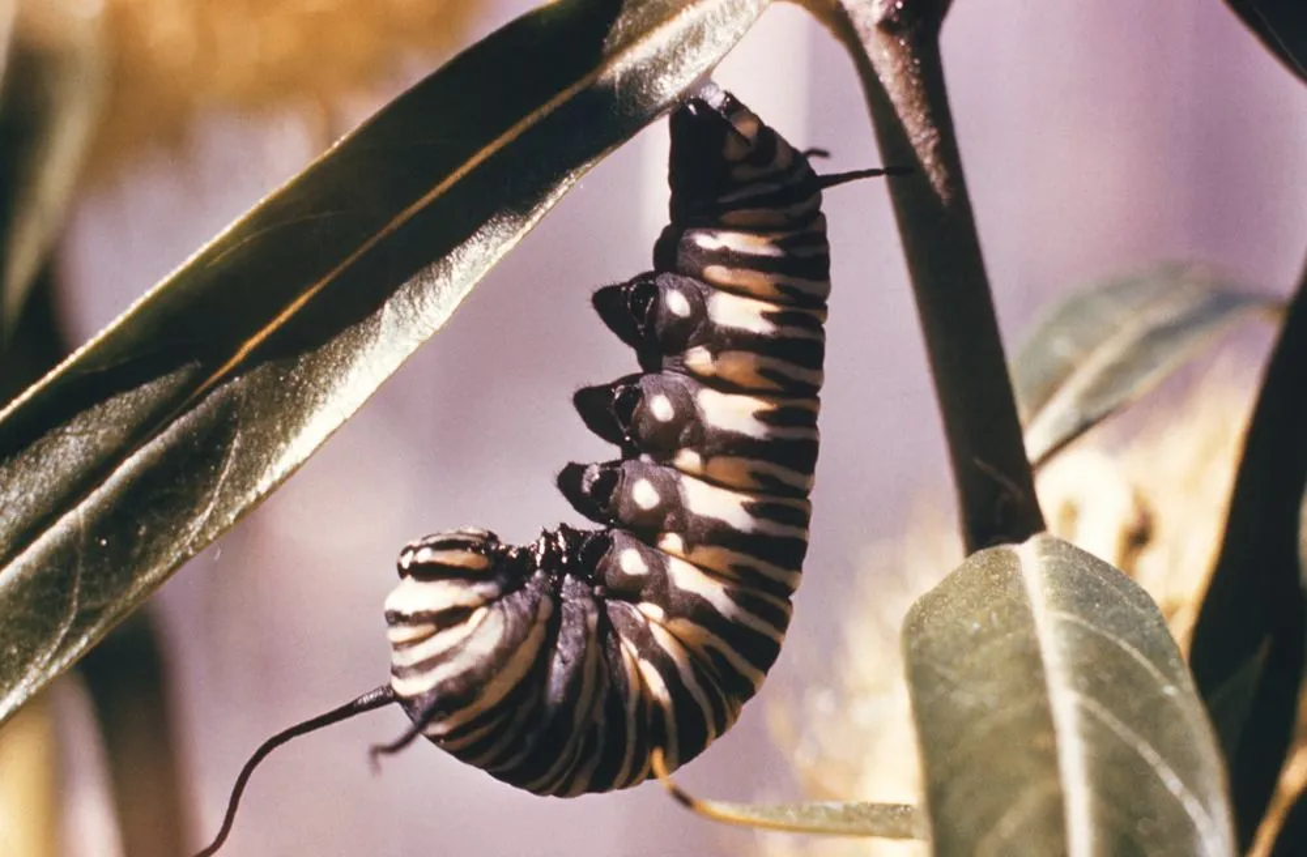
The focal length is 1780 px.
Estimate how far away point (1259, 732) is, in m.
0.088
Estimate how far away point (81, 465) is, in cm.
7.3
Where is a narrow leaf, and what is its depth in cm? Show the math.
Pixel: (803, 813)
Edge pixels: (659, 781), (926, 831)
Size in the image = sqrt((926 - 659)^2 + (831 - 781)^2) = 272 px
True size ≈ 1.3 cm
Distance = focal length * true size / size in the image = 1780 * 1.3 / 272 = 8.5 cm
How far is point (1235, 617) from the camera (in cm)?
8.8
